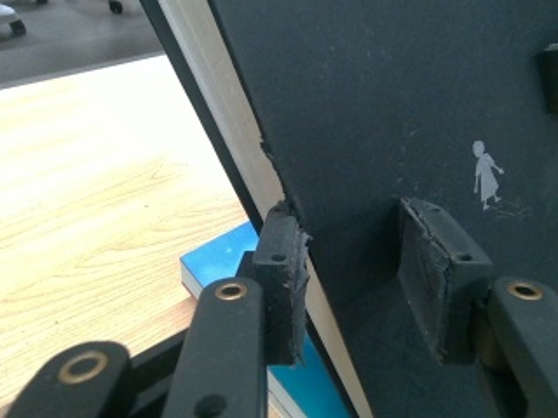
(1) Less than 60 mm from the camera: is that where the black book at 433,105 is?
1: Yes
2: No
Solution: 2
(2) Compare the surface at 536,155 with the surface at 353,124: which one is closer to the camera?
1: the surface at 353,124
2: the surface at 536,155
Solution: 1
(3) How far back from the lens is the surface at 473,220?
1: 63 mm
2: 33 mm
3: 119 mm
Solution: 3
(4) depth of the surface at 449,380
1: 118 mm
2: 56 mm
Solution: 1
